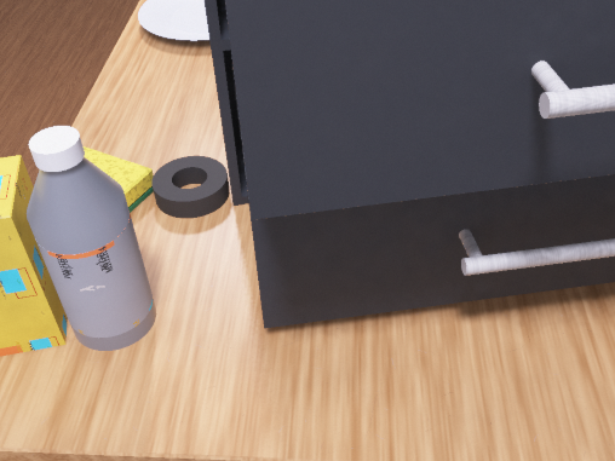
Query: Report the point-to-point distance between point (19, 231) and the bottle located at (88, 243). Answer in inches.
Result: About 1.8 inches.
Query: Report the point-to-point distance between point (294, 161) and point (183, 162). Answer in inches.
Result: About 12.6 inches.
Query: Report the point-to-point distance between point (496, 35) and point (457, 364). Answer in inches.
Result: About 9.6 inches.
Query: Report the point-to-point distance between point (303, 264) and point (352, 213). Answer in inches.
Result: About 2.0 inches.
Query: How much farther than point (294, 161) is the bottle located at (88, 243) from the camera (inches)?
Result: About 3.7 inches.
